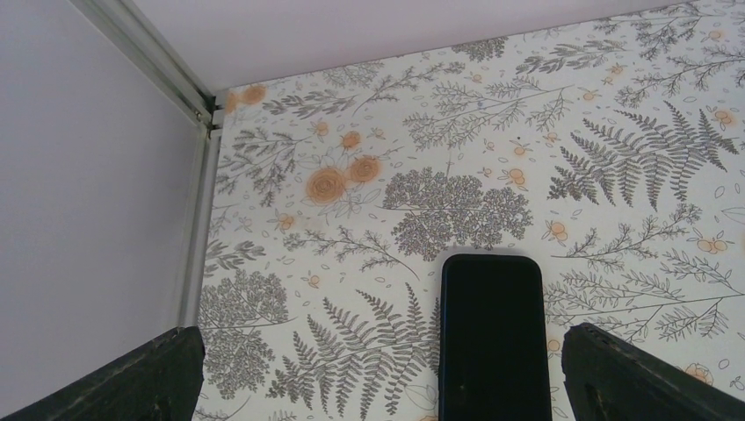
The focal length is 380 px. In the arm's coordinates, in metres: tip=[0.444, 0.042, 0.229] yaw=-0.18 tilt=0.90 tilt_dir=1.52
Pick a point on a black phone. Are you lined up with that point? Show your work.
Black phone: at (492, 339)
Spot straight below the gripper: (430, 376)
Offset right in the picture ≈ 0.047 m
Offset up in the picture ≈ 0.024 m
Picture right, in the arm's axes = (cos(yaw), sin(yaw)) = (cos(-0.18), sin(-0.18)) = (0.984, -0.179)
Picture up, in the arm's axes = (-sin(yaw), cos(yaw)) = (0.179, 0.984)
Move = offset right × picture right + offset up × picture up = 0.047 × (0.984, -0.179) + 0.024 × (0.179, 0.984) = (0.051, 0.015) m
Goal = tip + move = (0.444, 0.042) + (0.051, 0.015) = (0.495, 0.057) m
Distance to move = √(0.051² + 0.015²) = 0.053 m
Lined up (within 0.02 m)? 0.053 ≥ 0.02, so no
